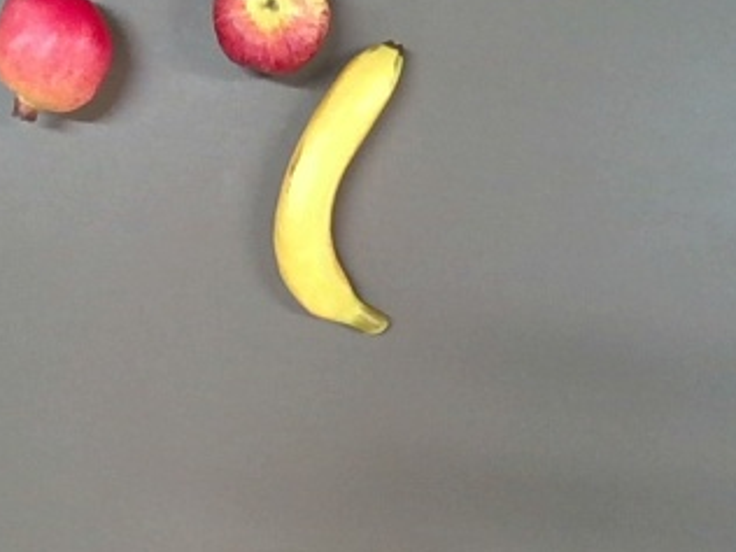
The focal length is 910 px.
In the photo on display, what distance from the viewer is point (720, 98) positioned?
0.639 metres

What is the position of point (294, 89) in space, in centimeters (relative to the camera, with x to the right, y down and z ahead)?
(-5.2, -12.6, 62.6)

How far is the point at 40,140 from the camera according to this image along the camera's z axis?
2.038 ft

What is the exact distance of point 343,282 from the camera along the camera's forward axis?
0.617 metres

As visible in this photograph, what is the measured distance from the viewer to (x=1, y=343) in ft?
2.081

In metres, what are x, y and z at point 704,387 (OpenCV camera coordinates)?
(0.235, 0.080, 0.658)

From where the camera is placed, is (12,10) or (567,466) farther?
(567,466)

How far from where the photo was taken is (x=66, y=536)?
0.651 m

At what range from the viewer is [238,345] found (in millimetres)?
642

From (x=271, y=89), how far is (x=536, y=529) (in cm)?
36.8

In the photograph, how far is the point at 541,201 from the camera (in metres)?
0.641

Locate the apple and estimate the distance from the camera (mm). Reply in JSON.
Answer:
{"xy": [52, 47], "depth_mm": 549}

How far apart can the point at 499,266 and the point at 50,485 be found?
1.201ft

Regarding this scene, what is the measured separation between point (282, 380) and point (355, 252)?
0.105m

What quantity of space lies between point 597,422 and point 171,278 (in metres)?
0.321

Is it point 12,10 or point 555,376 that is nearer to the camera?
point 12,10

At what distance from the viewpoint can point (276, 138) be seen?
0.629 meters

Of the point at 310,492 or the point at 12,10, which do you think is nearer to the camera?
the point at 12,10
